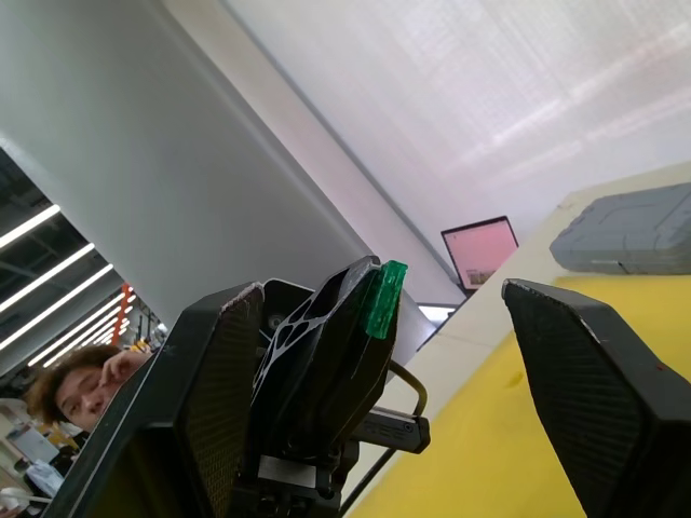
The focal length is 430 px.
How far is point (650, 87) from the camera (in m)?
0.73
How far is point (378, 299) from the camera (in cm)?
10.8
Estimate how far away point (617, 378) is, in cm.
6.3
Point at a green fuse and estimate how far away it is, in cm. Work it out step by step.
Position in the image: (384, 298)
Edge pixels: (372, 337), (396, 261)
Span in pixels = sqrt((396 - 372)^2 + (337 - 261)^2) = 80 px
Physical span: about 2.0 cm
Depth = focal length * physical span / span in pixels = 430 * 2.0 / 80 = 10.8 cm
